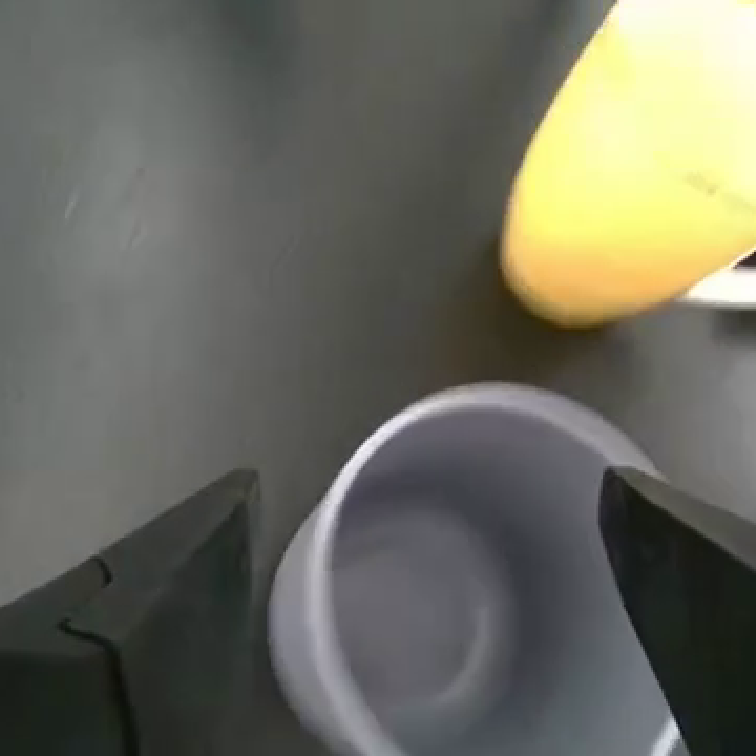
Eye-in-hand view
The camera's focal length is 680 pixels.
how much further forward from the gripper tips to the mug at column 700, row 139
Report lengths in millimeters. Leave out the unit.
101
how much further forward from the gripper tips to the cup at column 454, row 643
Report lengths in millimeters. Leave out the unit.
76
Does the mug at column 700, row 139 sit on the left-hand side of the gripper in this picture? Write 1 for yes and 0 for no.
0
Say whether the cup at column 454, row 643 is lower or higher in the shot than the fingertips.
lower
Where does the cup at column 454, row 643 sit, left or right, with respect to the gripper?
right
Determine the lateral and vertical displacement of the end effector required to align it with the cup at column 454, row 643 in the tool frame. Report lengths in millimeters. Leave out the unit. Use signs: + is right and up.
(15, -93)
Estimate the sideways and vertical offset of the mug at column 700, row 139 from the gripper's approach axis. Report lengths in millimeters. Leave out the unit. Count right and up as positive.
(79, 55)
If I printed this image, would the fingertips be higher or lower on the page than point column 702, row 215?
lower
